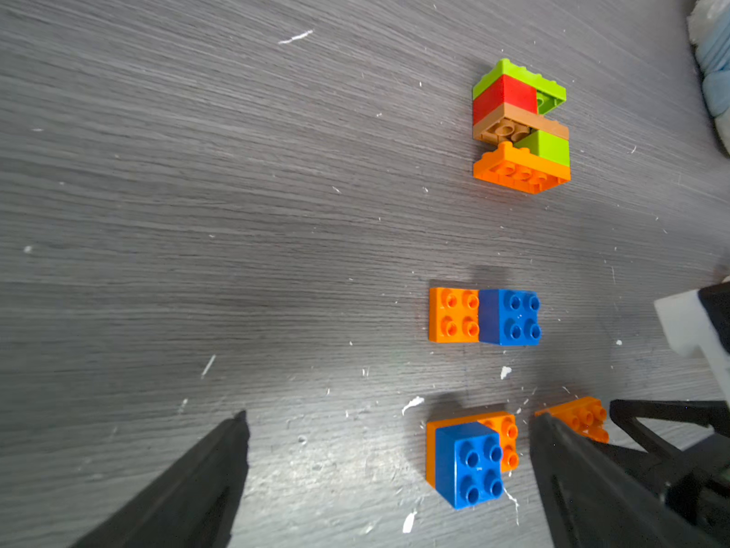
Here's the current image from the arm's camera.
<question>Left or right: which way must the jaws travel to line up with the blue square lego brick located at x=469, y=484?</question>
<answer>Right.</answer>
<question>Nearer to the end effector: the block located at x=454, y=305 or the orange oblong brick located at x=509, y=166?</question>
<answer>The block.</answer>
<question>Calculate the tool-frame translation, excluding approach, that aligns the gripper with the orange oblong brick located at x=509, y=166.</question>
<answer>Right 8.5 centimetres; up 4.9 centimetres.</answer>
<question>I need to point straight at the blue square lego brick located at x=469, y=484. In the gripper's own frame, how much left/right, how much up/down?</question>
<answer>Right 4.3 centimetres; down 7.7 centimetres.</answer>
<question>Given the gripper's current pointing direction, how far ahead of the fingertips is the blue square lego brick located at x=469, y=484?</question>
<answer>Approximately 3.0 centimetres.</answer>
